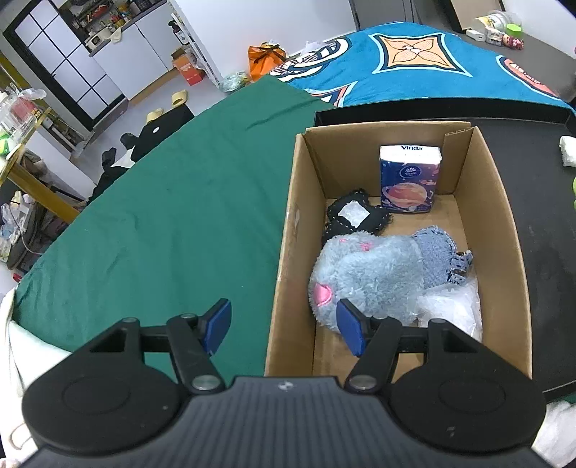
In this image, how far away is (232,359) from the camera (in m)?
0.244

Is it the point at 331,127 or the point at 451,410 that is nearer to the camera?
the point at 451,410

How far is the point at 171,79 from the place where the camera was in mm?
1938

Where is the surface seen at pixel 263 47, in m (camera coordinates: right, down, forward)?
(-0.101, -0.927, 1.049)

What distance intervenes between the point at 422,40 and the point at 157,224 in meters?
0.609

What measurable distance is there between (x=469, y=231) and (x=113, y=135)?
253.8 centimetres

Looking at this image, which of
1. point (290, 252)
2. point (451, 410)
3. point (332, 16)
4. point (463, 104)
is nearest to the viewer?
point (451, 410)

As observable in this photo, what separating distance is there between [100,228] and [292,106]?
1.411 feet

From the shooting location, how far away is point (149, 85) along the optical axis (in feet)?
6.333

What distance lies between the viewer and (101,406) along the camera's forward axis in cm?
4.2

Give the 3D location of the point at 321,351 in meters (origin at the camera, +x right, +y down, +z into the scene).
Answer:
(0.030, 0.091, 0.205)

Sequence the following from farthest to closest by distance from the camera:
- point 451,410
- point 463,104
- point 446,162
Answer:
point 463,104
point 446,162
point 451,410

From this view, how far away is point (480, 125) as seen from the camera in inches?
9.82

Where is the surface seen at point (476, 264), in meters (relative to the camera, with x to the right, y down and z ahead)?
(0.156, 0.020, 0.177)

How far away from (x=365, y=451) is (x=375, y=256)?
0.438 feet

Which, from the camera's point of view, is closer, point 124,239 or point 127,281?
point 127,281

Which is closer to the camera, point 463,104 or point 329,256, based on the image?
point 329,256

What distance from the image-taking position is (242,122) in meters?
0.422

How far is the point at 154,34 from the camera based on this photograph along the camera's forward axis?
156.0 cm

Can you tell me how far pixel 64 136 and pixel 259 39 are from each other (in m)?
2.391

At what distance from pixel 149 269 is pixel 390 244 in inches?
12.49

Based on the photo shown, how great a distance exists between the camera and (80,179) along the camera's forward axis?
1312 mm

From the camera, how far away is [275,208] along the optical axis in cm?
31.2
